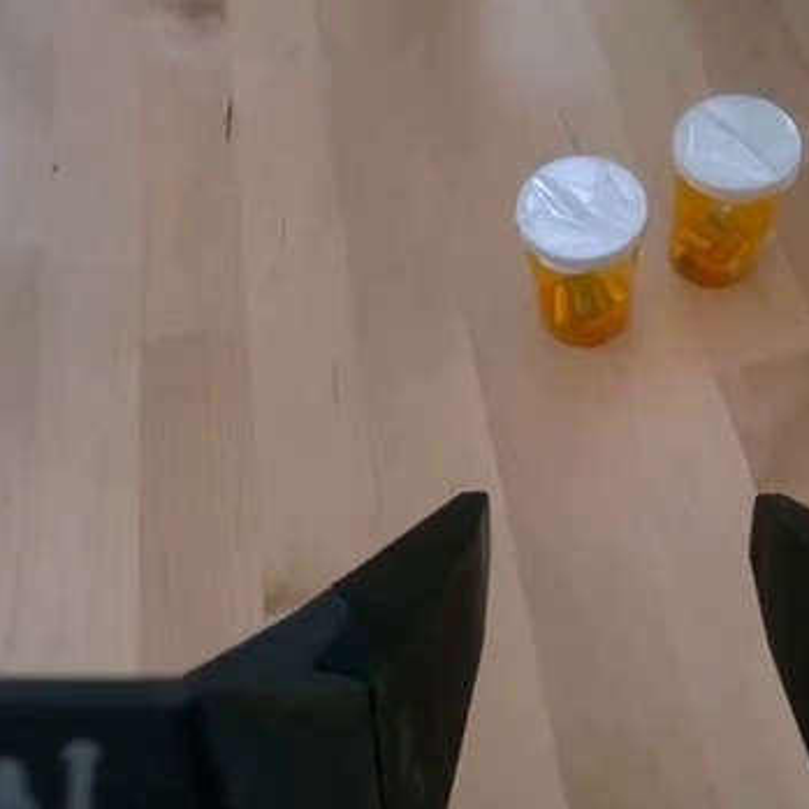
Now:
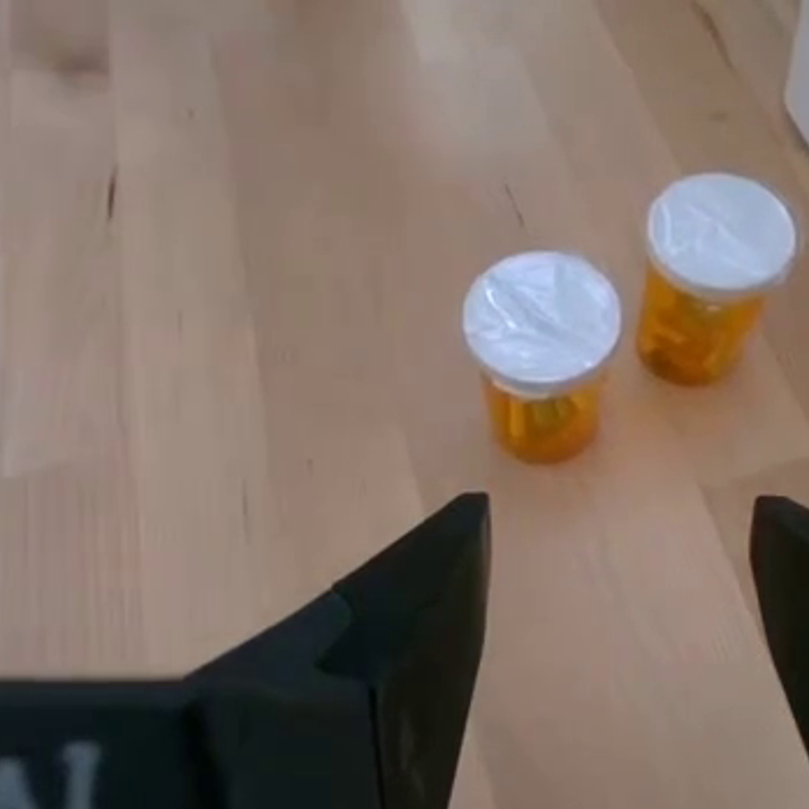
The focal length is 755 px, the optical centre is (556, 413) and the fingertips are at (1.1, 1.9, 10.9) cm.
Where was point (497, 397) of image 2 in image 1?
[543, 279]
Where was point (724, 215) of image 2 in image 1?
[739, 128]
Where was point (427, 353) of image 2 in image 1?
[489, 249]
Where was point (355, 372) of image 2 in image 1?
[428, 265]
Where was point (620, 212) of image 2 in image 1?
[657, 130]
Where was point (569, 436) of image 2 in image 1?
[605, 323]
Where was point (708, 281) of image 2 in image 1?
[722, 184]
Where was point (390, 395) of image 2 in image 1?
[456, 285]
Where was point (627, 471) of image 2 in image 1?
[655, 358]
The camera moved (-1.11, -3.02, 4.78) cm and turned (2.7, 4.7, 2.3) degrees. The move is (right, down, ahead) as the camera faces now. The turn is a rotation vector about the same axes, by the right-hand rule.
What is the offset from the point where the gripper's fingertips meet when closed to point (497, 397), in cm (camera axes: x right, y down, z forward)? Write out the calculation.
Match in image 1: (543, 279)
Lens distortion: small
Corrected for the turn = (543, 279) rotated by (-2.7, -4.7, -2.3) degrees = (476, 317)
Shift in y = 317 − 397 = -80 px
Pixels from centre = 317 − 413 = -96 px
Depth = (focal length × move down − pixels from centre × move ahead) / shift = (755 × (-3.02) − (-96) × 4.78) / (-80) = (-2280.1 − (-458.88)) / (-80) = -1821.22 / (-80) = 22.8 cm
Right of the camera = (x − centre x) × depth / focal length = (497 − 556) × 22.8 / 755 = -1.8 cm
Down from the camera = (y − centre y) × depth / focal length = (397 − 413) × 22.8 / 755 = -0.5 cm
From the fingertips = (right, down, depth) − fingertips = (-1.8, -0.5, 22.8) − (1.1, 1.9, 10.9) = (-2.9, -2.4, 11.9) cm
Between the fingers? no
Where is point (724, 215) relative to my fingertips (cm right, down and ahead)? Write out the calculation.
Match in image 1: (739, 128)
Lens distortion: small
Corrected for the turn = (739, 128) rotated by (-2.7, -4.7, -2.3) degrees = (662, 166)
Shift in x = 662 − 724 = -62 px
Pixels from centre = 662 − 556 = 106 px
Depth = (focal length × move right − pixels from centre × move ahead) / shift = (755 × (-1.11) − 106 × 4.78) / (-62) = (-838.05 − 506.68) / (-62) = -1344.73 / (-62) = 21.7 cm
Right of the camera = (x − centre x) × depth / focal length = (724 − 556) × 21.7 / 755 = 4.8 cm
Down from the camera = (y − centre y) × depth / focal length = (215 − 413) × 21.7 / 755 = -5.7 cm
From the fingertips = (right, down, depth) − fingertips = (4.8, -5.7, 21.7) − (1.1, 1.9, 10.9) = (3.7, -7.6, 10.8) cm
Between the fingers? no
